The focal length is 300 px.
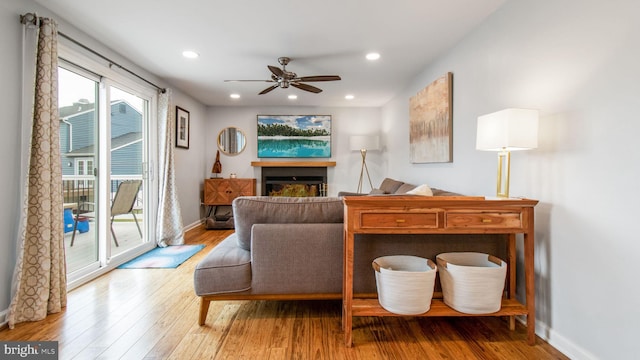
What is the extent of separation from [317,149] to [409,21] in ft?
12.3

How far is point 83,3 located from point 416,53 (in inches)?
117

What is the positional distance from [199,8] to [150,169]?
237cm

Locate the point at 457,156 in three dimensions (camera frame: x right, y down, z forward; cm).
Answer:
(134, -23, 295)

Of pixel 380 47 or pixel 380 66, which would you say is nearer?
pixel 380 47

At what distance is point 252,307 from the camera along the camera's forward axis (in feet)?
7.46

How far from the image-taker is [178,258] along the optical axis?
3.50 metres

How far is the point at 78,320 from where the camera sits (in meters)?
2.07

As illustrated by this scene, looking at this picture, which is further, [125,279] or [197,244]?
[197,244]

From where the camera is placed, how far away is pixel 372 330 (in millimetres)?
1943

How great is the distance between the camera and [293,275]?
1.97 meters

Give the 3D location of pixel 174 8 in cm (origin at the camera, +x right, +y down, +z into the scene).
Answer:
(-112, -132, 233)

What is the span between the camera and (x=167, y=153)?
4043 millimetres

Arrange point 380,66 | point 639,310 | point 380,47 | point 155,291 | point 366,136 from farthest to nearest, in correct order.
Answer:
point 366,136 > point 380,66 > point 380,47 > point 155,291 > point 639,310

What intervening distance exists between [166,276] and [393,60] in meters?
3.32

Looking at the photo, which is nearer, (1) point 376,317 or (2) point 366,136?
(1) point 376,317

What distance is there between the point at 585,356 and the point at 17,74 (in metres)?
3.88

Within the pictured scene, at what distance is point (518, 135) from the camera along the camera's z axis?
173 centimetres

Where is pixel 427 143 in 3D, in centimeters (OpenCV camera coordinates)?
(127, -43, 357)

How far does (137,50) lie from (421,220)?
3.27 m

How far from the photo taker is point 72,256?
2.84 meters

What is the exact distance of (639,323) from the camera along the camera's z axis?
134cm

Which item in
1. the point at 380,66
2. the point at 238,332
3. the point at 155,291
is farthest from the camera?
the point at 380,66
